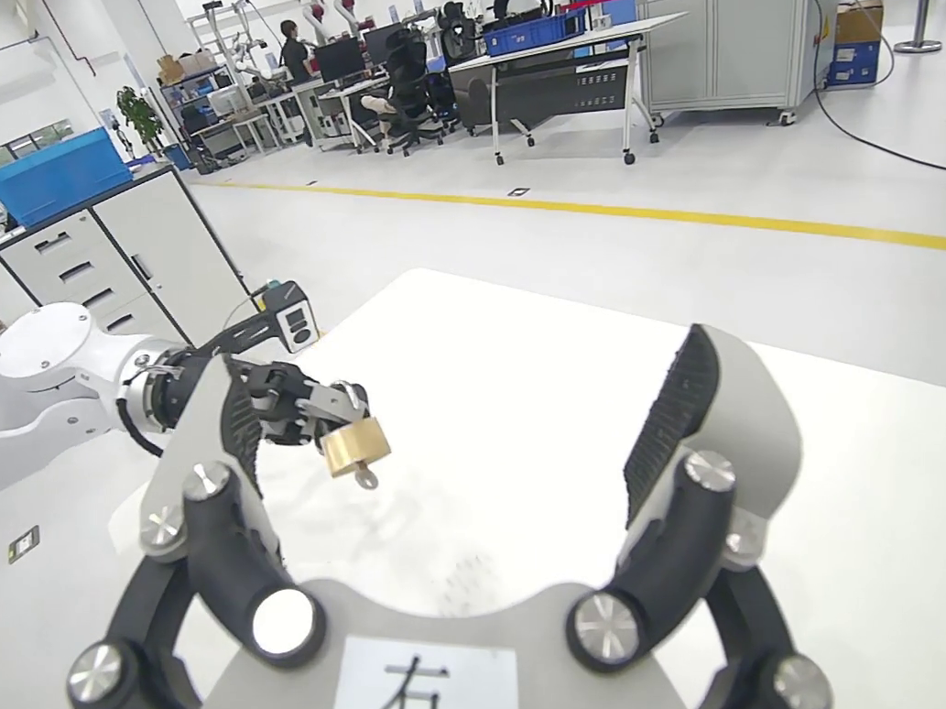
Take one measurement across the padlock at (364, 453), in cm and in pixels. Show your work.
Real span ≈ 4.6 cm
Opposite edges: (329, 470), (387, 443)
Span in pixels = √((387 − 329)² + (470 − 443)²) = 64 px
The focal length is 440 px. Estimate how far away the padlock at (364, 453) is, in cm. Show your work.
Depth = focal length × real span ÷ span in pixels = 440 × 4.6 ÷ 64 = 31.6 cm
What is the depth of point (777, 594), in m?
0.285
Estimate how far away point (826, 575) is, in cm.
28.4
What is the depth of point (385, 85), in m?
4.976
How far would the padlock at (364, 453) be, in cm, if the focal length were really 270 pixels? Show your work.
Depth = focal length × real span ÷ span in pixels = 270 × 4.6 ÷ 64 = 19.4 cm
